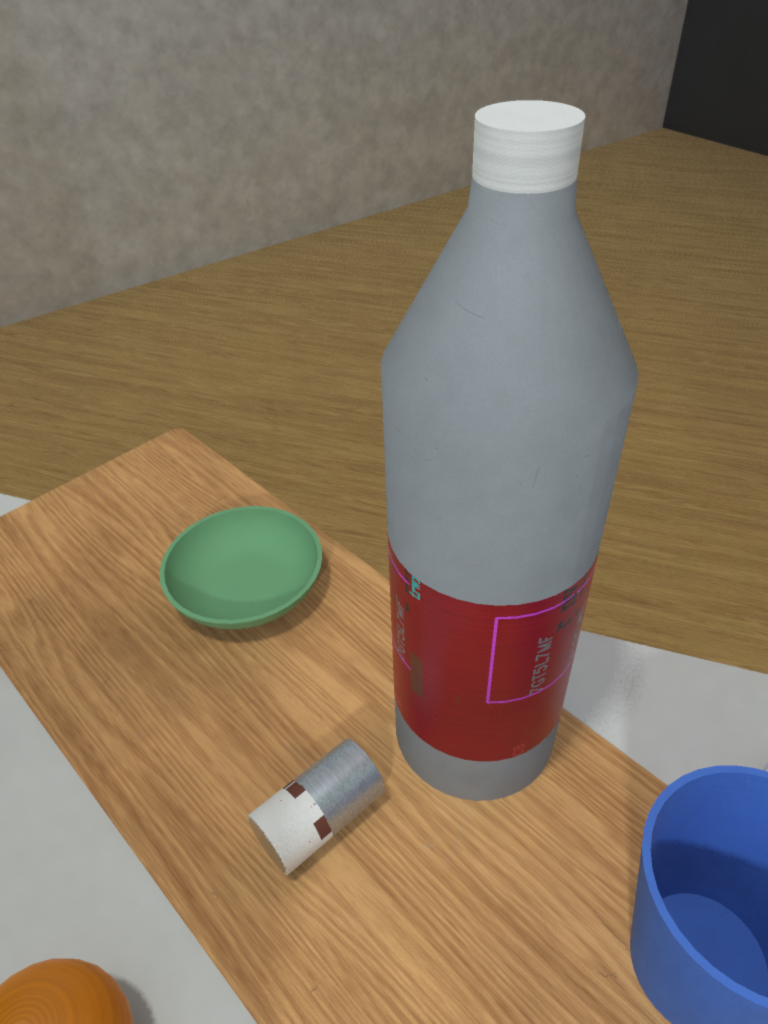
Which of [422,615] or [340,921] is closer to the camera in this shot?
[422,615]

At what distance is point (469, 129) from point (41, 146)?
1.641 m

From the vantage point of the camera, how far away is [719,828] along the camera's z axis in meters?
0.313

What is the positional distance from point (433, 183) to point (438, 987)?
3105mm

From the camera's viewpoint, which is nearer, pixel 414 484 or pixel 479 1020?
pixel 414 484

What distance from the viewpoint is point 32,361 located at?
2178 mm

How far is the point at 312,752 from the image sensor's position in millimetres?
406

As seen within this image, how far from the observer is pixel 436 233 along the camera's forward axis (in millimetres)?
2769

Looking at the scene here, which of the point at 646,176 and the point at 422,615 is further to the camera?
the point at 646,176

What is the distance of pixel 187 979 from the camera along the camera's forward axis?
0.328 m

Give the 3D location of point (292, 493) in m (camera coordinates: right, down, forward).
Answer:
(-0.210, -0.043, 1.703)

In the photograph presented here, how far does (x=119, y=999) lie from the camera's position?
0.291 m

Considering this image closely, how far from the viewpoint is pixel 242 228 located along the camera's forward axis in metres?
2.634

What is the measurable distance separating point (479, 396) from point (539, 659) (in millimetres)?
131

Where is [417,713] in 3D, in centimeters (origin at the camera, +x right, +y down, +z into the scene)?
(1.6, 9.6, 35.3)

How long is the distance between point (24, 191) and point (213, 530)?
2.131 metres

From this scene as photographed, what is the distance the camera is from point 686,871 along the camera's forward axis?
332 mm
